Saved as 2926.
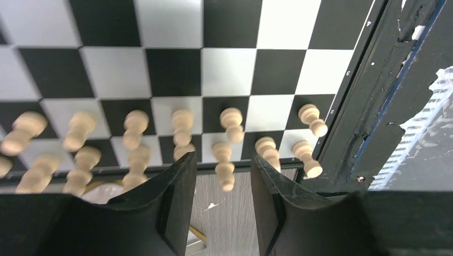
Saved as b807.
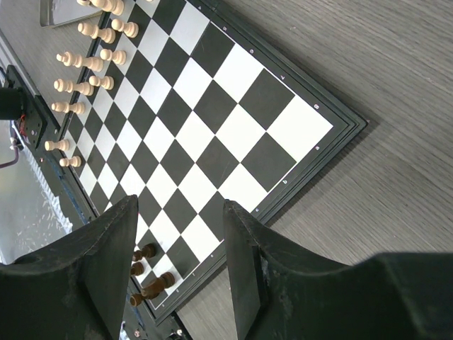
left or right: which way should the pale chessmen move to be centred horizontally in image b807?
right
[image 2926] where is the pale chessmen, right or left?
left
